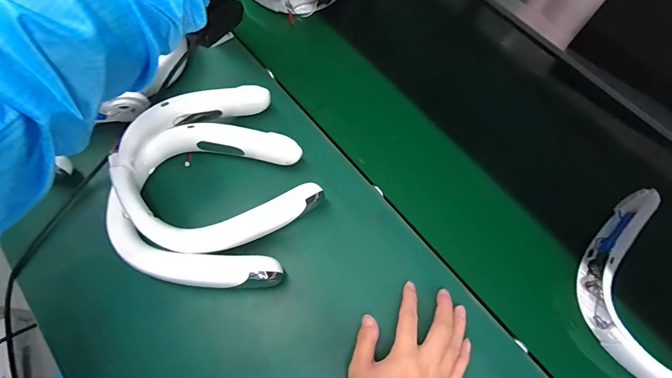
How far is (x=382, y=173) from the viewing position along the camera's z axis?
516 millimetres

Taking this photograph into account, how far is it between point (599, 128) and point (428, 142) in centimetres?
50.1

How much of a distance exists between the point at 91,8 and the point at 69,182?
0.249 meters

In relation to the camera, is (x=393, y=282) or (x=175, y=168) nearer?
(x=393, y=282)

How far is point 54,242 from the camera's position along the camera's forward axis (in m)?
0.416

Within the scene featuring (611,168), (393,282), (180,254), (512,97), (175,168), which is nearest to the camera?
(180,254)

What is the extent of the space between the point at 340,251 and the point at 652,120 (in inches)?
22.92

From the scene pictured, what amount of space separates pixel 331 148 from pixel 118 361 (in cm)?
36.3

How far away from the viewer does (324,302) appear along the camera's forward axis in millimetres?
409

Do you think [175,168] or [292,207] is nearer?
[292,207]

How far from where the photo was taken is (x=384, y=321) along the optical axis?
1.268 ft

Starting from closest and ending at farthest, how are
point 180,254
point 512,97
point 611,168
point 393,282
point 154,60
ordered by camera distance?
point 154,60, point 180,254, point 393,282, point 611,168, point 512,97

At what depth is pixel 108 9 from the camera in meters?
0.277

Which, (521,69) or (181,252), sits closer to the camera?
(181,252)

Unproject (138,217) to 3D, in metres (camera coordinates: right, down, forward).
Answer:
(-0.206, 0.029, 0.368)

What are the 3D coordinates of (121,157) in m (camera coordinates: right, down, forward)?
(-0.229, -0.033, 0.378)

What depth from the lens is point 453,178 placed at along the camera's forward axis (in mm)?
487

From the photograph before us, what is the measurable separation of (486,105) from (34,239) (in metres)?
0.879

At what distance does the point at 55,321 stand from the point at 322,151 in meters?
0.375

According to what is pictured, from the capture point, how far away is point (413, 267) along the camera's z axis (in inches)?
16.46

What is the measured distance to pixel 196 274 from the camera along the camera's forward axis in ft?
1.195

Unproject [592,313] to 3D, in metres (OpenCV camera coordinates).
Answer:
(0.304, 0.148, 0.420)

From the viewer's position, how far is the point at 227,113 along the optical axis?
45.6cm
